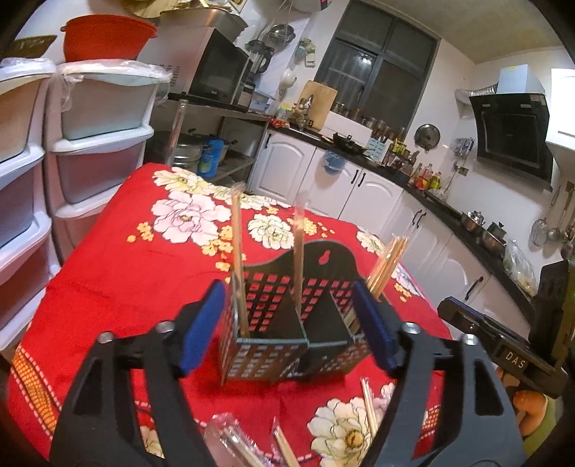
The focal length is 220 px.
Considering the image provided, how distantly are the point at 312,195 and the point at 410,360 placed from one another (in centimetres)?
181.1

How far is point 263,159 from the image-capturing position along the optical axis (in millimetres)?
1745

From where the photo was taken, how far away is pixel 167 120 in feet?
2.07

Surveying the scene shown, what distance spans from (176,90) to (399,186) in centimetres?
171.9

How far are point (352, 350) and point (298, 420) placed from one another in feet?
0.34

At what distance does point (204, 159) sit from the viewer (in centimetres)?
94.9

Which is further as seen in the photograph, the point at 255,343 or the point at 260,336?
the point at 260,336

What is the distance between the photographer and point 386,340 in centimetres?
6.7

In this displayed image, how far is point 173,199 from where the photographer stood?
0.43 meters

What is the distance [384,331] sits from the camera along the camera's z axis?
2.81 inches

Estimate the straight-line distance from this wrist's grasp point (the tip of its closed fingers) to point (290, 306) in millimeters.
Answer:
89

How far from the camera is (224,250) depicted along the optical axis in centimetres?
38.3

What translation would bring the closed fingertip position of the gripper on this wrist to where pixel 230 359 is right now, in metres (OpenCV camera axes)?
(-0.048, 0.077, 0.034)

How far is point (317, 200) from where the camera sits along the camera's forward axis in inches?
72.40

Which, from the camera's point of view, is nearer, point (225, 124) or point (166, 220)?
point (166, 220)

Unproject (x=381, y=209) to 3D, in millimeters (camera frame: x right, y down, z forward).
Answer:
(811, -170, 1772)

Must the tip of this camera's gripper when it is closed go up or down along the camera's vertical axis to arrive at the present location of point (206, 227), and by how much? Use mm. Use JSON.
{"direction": "up", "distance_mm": 39}

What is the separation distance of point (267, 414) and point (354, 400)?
0.12 m

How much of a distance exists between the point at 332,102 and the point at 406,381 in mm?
2322

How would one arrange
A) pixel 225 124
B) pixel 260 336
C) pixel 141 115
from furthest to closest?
pixel 225 124, pixel 141 115, pixel 260 336

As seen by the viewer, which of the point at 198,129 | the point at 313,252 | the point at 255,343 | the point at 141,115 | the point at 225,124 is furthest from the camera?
the point at 225,124

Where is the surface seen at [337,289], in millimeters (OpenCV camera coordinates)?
(59, 69, 247)

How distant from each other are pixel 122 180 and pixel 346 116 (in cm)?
213.3

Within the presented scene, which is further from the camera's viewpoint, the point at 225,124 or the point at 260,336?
the point at 225,124

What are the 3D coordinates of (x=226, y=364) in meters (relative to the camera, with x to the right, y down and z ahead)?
(-0.056, 0.126, 0.175)

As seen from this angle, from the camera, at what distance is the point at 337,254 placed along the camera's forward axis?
0.22m

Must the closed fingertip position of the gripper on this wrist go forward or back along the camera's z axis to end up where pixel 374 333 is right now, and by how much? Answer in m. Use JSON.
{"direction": "back", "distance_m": 0.055}
